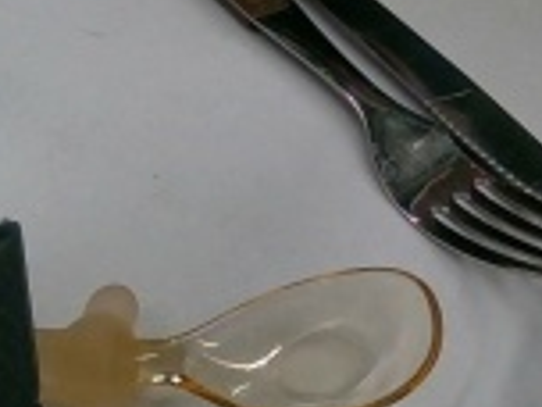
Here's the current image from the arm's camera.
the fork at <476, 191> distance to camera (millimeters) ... 161
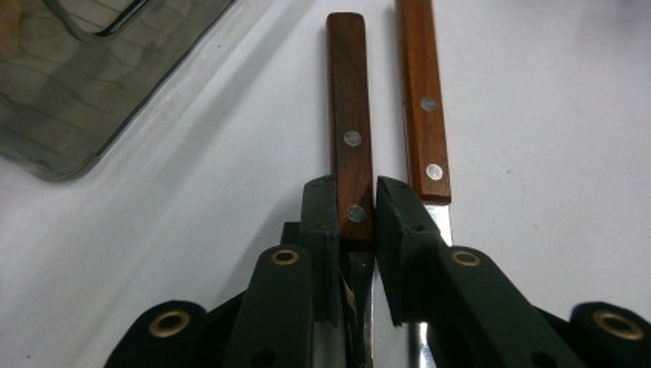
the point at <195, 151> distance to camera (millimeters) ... 118
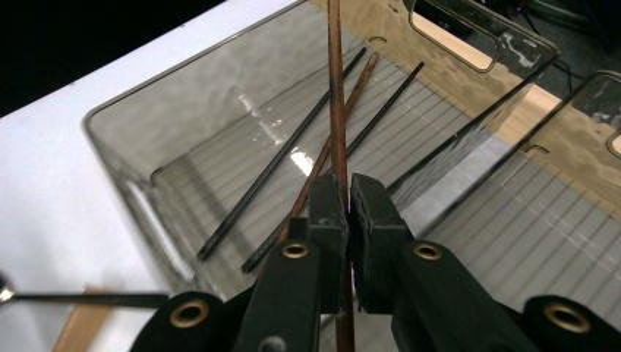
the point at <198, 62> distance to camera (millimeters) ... 218
